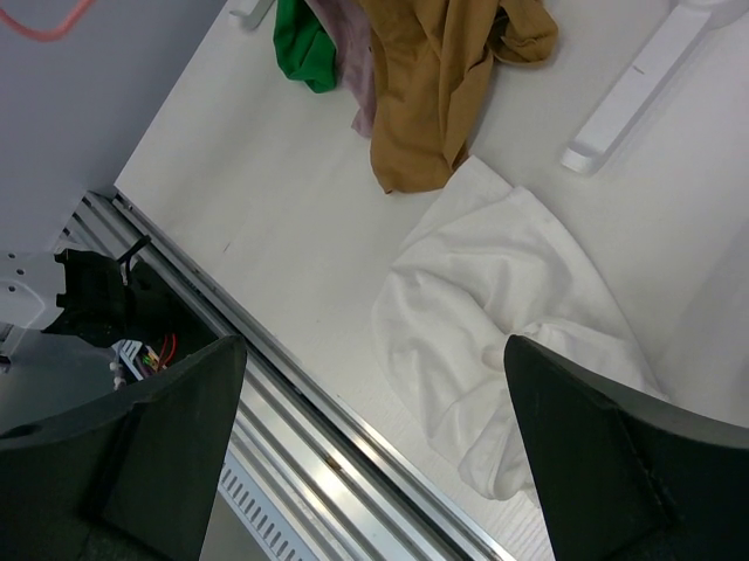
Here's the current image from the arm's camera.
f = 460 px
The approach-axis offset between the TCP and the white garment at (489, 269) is 19.5 cm.
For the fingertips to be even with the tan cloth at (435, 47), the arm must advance 38.6 cm.
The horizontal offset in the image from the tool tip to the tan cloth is 5.9 cm to the right.
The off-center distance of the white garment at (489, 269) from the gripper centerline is 10.2 cm to the right.
